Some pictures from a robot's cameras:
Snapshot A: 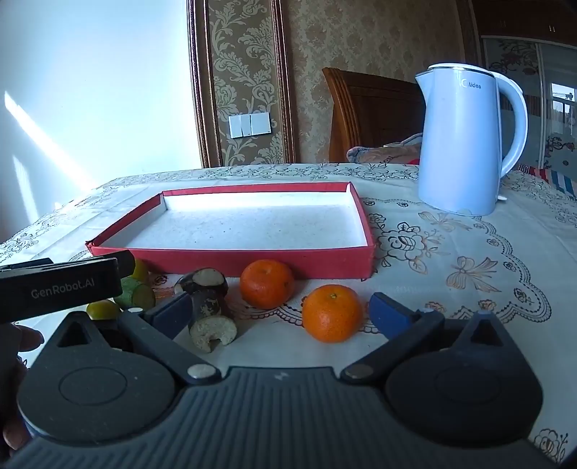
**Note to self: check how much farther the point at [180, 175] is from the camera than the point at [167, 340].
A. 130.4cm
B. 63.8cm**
B

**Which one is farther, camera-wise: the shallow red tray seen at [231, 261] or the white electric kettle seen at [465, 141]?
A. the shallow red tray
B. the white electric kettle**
B

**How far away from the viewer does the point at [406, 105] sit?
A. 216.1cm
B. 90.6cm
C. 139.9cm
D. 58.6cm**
C

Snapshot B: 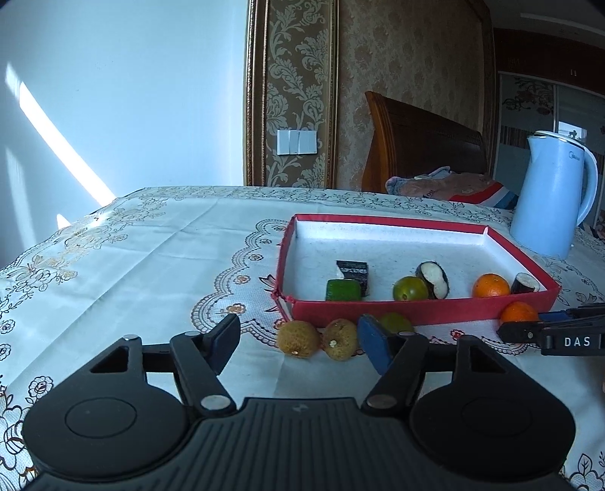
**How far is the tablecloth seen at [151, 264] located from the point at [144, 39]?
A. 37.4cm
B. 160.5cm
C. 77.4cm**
C

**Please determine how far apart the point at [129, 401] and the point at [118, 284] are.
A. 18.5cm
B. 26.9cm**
B

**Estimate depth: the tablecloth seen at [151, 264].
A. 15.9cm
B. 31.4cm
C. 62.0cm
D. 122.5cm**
B

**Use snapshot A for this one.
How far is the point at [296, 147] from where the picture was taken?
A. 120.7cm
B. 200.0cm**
A

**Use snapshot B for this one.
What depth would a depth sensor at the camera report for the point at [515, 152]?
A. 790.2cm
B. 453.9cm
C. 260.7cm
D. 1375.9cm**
C

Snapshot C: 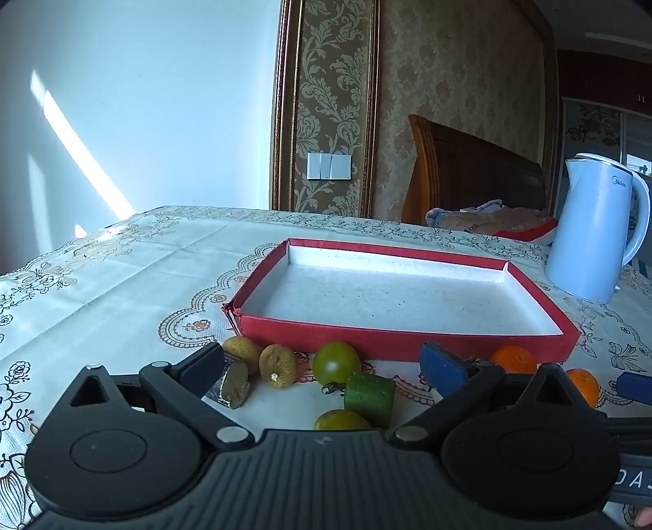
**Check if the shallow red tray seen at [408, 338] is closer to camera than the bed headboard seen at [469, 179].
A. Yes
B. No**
A

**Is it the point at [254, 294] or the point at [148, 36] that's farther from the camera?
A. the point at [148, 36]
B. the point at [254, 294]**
A

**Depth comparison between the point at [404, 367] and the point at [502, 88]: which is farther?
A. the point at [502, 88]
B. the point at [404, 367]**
A

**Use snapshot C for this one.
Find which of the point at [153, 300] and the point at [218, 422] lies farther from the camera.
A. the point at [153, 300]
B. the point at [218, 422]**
A

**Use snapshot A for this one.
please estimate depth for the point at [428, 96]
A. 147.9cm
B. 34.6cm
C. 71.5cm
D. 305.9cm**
B

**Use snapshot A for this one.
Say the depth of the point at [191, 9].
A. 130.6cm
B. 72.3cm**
B

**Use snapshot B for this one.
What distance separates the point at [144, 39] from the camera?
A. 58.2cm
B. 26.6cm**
A

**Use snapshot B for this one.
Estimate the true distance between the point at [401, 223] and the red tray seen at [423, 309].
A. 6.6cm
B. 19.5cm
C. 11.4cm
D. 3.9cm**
B

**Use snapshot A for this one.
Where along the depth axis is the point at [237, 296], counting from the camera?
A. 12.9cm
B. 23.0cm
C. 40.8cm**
B

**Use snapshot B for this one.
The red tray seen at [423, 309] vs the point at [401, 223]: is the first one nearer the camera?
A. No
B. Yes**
B

